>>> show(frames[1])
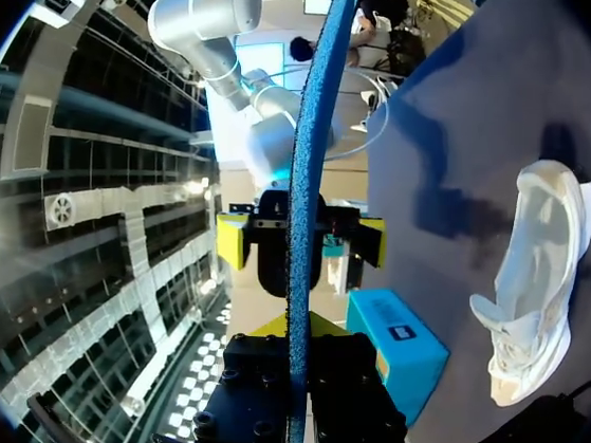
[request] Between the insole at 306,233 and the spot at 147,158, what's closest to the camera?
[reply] insole at 306,233
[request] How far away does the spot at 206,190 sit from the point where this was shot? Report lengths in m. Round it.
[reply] 7.7
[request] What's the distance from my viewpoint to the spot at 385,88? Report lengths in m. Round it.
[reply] 1.2
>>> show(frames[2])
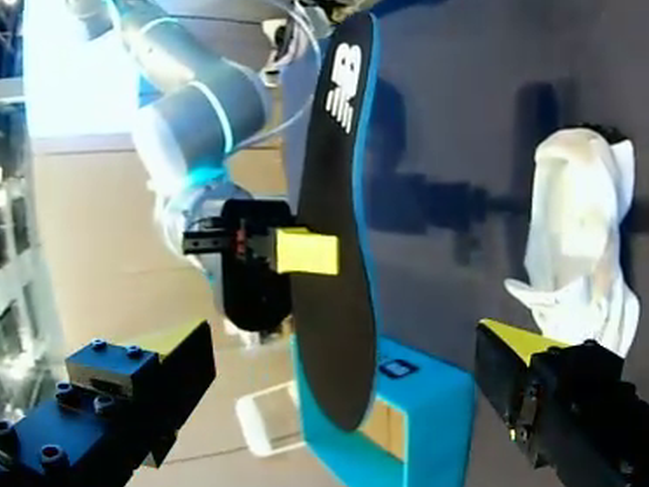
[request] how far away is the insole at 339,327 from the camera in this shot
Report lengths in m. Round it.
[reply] 0.2
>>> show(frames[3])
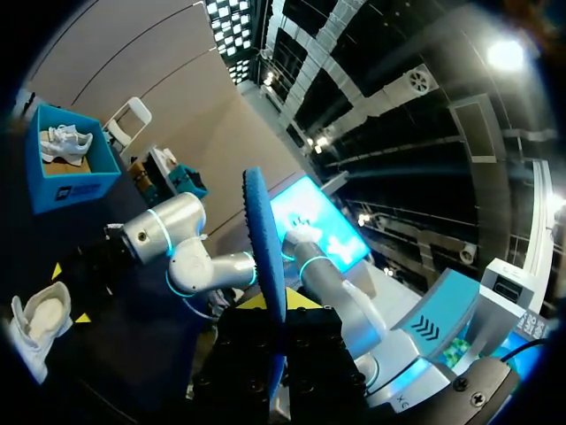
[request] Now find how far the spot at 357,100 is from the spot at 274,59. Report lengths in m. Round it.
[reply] 3.9
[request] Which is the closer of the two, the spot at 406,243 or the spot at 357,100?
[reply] spot at 357,100
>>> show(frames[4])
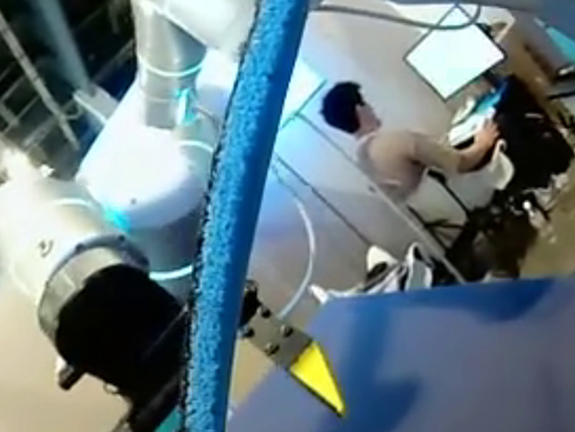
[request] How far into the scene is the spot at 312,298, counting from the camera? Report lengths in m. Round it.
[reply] 2.2
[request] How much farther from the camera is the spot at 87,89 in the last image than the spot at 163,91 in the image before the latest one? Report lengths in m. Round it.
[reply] 5.3
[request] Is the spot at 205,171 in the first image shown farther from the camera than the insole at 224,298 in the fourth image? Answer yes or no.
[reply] Yes
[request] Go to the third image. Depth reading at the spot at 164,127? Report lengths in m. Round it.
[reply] 1.9
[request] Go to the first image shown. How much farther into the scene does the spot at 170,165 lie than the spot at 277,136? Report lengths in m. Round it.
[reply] 5.8
